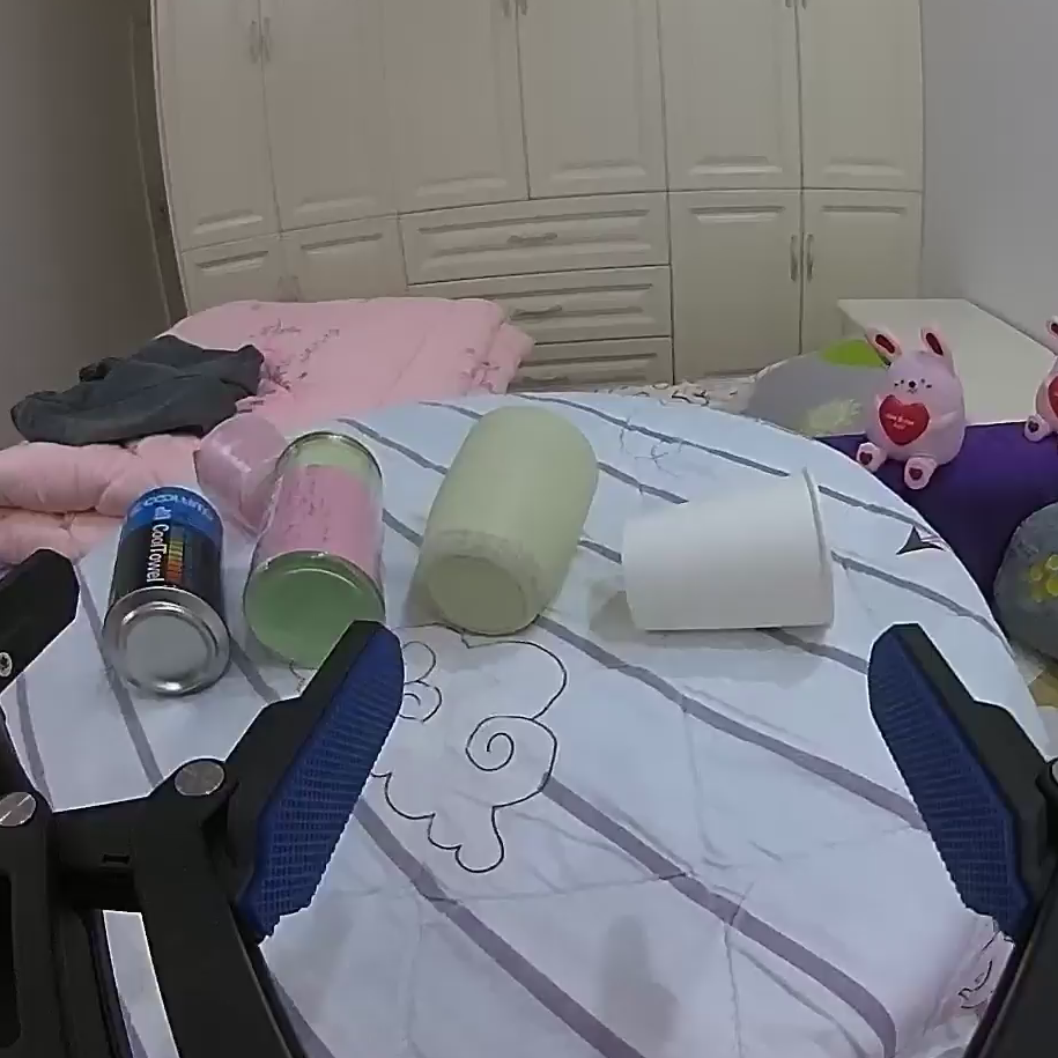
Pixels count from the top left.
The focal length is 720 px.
the cup at 745,560 grip opening ... 0.057 meters
the cup at 745,560-the striped quilt at 635,894 closer to camera ... the striped quilt
the cup at 745,560–the striped quilt at 635,894 distance ... 0.140 meters
